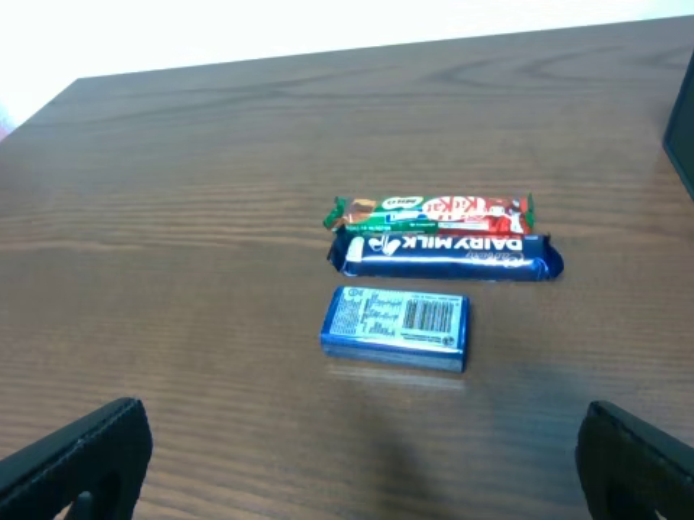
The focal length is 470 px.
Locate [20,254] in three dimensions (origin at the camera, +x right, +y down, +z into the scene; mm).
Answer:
(-269, -4, 392)

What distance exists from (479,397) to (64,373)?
0.820 feet

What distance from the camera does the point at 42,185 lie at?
46.9 centimetres

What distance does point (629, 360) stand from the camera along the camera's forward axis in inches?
9.29

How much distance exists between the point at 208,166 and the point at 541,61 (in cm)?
35.1

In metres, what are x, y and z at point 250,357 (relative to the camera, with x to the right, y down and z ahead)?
(-0.057, 0.058, 0.279)

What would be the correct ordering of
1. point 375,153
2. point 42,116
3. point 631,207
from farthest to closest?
point 42,116, point 375,153, point 631,207

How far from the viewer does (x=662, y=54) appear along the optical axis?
1.467ft

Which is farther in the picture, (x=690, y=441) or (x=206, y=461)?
(x=206, y=461)

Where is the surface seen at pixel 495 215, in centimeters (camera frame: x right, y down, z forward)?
(9.5, -2.8, 30.0)

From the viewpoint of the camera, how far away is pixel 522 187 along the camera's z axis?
343 mm

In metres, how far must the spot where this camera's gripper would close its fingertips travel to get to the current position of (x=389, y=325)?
0.156

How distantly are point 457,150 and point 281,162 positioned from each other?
155 mm

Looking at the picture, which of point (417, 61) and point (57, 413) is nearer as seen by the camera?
point (57, 413)

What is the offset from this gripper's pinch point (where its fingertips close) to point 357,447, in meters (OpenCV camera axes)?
(0.004, 0.058, 0.135)

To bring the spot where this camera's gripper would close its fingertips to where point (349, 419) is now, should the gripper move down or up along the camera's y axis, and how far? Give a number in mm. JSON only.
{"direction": "down", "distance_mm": 48}

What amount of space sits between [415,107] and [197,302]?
0.905ft

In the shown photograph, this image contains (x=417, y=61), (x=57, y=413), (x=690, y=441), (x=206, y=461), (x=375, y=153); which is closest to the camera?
(x=690, y=441)

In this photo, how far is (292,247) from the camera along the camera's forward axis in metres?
0.340

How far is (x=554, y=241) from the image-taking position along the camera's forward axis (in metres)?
0.300

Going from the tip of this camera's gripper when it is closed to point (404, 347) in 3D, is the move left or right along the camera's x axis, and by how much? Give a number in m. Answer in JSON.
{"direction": "right", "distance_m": 0.028}

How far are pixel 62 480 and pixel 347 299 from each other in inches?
7.89

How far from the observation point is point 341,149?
1.378 ft

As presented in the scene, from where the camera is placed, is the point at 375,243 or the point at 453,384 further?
the point at 375,243

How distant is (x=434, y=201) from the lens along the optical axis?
31.7 cm

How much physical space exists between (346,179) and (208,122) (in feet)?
0.675

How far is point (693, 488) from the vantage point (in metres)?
0.061
